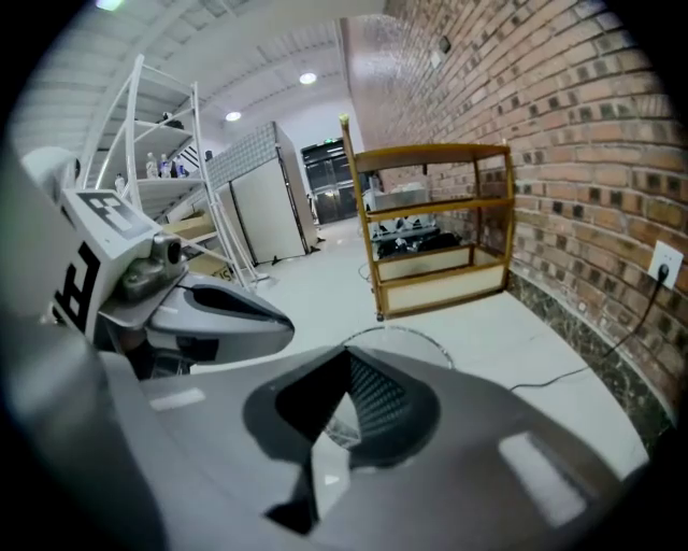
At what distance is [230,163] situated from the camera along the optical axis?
166.0 cm

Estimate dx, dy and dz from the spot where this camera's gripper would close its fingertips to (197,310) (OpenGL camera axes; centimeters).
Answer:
(-9.2, 2.6, 2.3)

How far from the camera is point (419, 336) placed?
286 millimetres

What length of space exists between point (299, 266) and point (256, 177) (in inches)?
51.49

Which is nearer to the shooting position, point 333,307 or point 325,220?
point 333,307

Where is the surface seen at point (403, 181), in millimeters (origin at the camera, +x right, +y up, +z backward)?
(783, 1216, -2001)

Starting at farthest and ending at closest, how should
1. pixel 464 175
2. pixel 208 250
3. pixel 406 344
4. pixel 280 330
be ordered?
pixel 208 250 > pixel 464 175 > pixel 406 344 > pixel 280 330

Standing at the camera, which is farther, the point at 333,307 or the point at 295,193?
the point at 295,193

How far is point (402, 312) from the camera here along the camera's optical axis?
2.295 feet

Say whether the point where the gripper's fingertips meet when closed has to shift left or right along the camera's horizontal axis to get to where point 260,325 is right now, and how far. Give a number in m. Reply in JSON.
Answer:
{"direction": "left", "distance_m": 0.055}

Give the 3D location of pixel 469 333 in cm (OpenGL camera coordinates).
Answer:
(46.7, -24.1, -51.0)

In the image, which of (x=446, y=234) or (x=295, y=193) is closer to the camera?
(x=446, y=234)

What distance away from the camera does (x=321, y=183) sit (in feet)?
15.350

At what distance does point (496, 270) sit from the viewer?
1.894ft

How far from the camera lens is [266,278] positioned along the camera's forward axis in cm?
135.5

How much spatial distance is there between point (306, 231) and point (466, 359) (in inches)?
85.13

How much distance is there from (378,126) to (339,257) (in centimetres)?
250.6

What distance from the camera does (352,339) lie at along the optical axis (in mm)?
320

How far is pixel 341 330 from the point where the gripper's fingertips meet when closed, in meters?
0.642

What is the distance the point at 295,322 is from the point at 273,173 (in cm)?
181.3

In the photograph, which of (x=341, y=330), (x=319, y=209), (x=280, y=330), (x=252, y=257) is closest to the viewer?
(x=280, y=330)

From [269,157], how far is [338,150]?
346.0 centimetres

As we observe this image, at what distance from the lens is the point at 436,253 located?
850mm

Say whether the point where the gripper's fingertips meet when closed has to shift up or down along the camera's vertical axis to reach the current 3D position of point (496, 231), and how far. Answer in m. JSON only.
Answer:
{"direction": "up", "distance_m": 0.252}

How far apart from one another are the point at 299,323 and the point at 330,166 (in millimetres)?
4975

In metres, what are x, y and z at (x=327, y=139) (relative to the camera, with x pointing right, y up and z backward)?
(-0.547, 3.713, -3.874)

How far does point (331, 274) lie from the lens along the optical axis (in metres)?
1.330
